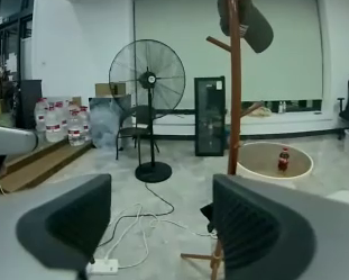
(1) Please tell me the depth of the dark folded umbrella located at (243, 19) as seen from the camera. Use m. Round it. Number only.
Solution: 0.4
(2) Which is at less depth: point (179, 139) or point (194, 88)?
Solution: point (194, 88)
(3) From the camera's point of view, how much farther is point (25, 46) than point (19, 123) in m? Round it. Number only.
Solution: 0.7
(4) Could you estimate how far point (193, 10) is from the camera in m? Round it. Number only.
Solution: 2.3
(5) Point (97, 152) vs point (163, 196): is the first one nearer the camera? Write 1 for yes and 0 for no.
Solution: 0
